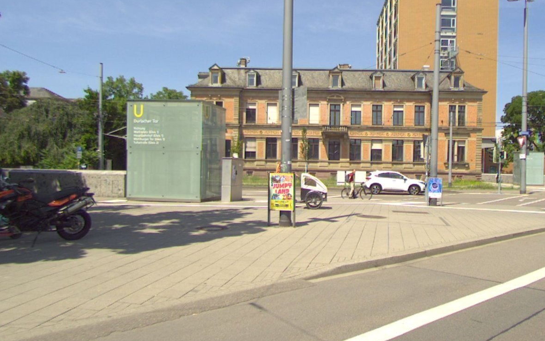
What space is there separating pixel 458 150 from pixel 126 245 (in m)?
51.5

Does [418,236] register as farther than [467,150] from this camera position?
No

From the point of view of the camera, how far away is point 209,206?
16.5 meters

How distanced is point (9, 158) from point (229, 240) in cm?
5269

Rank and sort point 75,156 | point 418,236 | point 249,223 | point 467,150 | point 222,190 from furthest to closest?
point 467,150, point 75,156, point 222,190, point 249,223, point 418,236

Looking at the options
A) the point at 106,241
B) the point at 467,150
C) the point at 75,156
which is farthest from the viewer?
the point at 467,150

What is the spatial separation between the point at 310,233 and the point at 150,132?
12007mm

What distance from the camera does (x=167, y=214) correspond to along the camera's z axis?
13.8 m

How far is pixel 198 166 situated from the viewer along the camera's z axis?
1934 centimetres

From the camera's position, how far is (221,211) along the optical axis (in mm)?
14623

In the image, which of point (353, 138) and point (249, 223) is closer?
point (249, 223)

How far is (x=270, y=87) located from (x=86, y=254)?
1969 inches

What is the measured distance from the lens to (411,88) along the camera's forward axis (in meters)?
54.3

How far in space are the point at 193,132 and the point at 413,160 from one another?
40710 millimetres

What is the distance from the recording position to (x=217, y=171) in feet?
69.3

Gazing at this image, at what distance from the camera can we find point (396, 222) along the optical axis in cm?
1174

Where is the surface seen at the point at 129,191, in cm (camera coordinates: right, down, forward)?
(-602, 83, 2013)

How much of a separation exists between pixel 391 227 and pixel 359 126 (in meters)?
45.7

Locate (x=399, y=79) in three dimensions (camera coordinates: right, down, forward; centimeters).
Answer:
(1589, -1085, 5612)

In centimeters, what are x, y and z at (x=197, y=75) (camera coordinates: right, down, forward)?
(-947, -1175, 6021)

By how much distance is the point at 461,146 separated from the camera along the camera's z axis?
53.7m

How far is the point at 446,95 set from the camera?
5351 centimetres

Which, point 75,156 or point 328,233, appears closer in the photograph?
point 328,233
